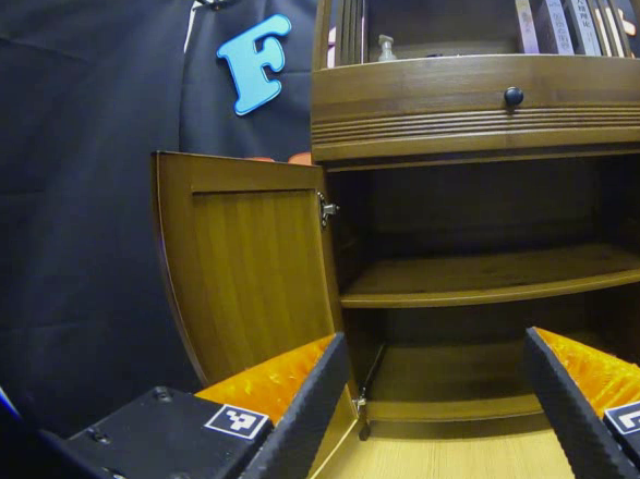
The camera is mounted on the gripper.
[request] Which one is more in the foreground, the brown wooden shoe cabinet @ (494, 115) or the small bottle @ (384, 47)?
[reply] The brown wooden shoe cabinet.
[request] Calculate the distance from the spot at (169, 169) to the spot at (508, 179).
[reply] 69.2 cm.
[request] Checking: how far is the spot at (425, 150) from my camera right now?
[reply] 40.5 cm.
